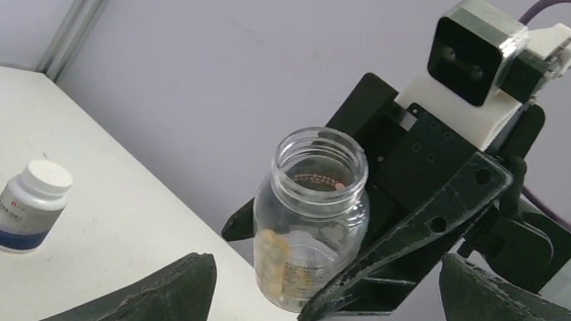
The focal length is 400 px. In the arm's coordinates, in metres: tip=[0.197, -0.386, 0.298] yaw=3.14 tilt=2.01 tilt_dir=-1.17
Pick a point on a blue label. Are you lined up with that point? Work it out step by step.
Blue label: at (21, 240)
Spot straight below the gripper: below the image
Gap right in the image ≈ -0.181 m
Gap up in the image ≈ 0.216 m
Image right, in the arm's axes = (cos(yaw), sin(yaw)) = (cos(3.14), sin(3.14)) = (-1.000, 0.002)
Image up, in the arm's axes = (-sin(yaw), cos(yaw)) = (-0.002, -1.000)
Move = gap right × image right + gap up × image up = -0.181 × (-1.000, 0.002) + 0.216 × (-0.002, -1.000) = (0.181, -0.216) m
Goal = tip + move = (0.197, -0.386) + (0.181, -0.216) = (0.378, -0.602) m
Length of the move = √(0.181² + (-0.216)²) = 0.282 m
Lined up (within 0.02 m)? 0.282 ≥ 0.02, so no
